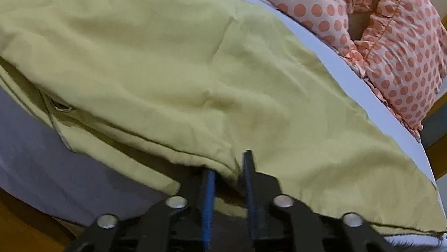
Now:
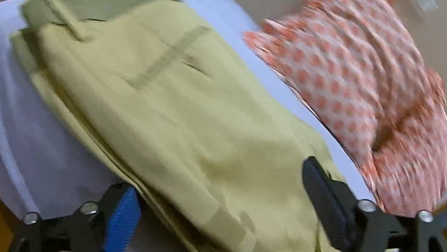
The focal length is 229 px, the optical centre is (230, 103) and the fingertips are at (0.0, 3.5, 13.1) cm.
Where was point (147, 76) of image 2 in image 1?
out of view
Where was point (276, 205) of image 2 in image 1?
[189, 61]
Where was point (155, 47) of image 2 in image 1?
out of view
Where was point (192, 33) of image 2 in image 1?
out of view
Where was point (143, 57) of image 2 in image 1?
out of view
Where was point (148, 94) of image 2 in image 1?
out of view
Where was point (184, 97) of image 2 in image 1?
out of view
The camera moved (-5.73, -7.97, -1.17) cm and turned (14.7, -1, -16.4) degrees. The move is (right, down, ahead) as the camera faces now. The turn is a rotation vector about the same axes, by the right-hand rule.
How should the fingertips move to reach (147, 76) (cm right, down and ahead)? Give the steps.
Same point in image 1: out of view, so can't triangulate
Depth by eye ~ 14.8 cm
Right of the camera ~ -5.7 cm
Down from the camera ~ -1.8 cm
Offset = (right, down, depth) - fingertips = (-5.7, -1.8, 14.8) - (0.0, 3.5, 13.1) = (-5.7, -5.3, 1.7) cm
Would the fingertips close on that exact spot? no
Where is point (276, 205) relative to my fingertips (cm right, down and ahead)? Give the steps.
Same point in image 1: (189, 61)
Lens distortion: too large to triangulate
Depth by eye ~ 16.3 cm
Right of the camera ~ 3.6 cm
Down from the camera ~ 7.9 cm
Offset = (right, down, depth) - fingertips = (3.6, 7.9, 16.3) - (0.0, 3.5, 13.1) = (3.6, 4.4, 3.2) cm
Would the fingertips close on that exact spot? no
